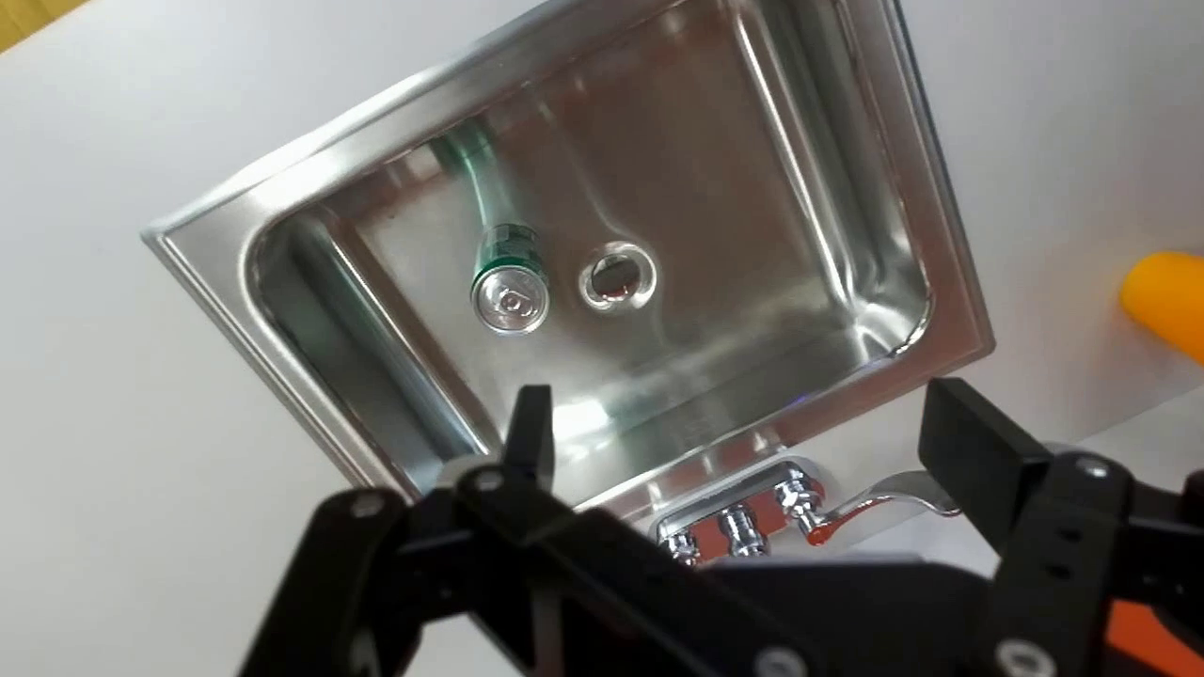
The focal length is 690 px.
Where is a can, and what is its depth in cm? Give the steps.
Position in the image: (512, 299)
Edge pixels: (474, 278), (546, 278)
Apparent size = 546 - 474 = 72 px
Actual size ≈ 5.0 cm
Depth = focal length · actual size / apparent size = 690 · 5.0 / 72 = 47.9 cm
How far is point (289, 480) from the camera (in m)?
0.53
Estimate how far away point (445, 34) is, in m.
0.41
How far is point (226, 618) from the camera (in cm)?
58.0
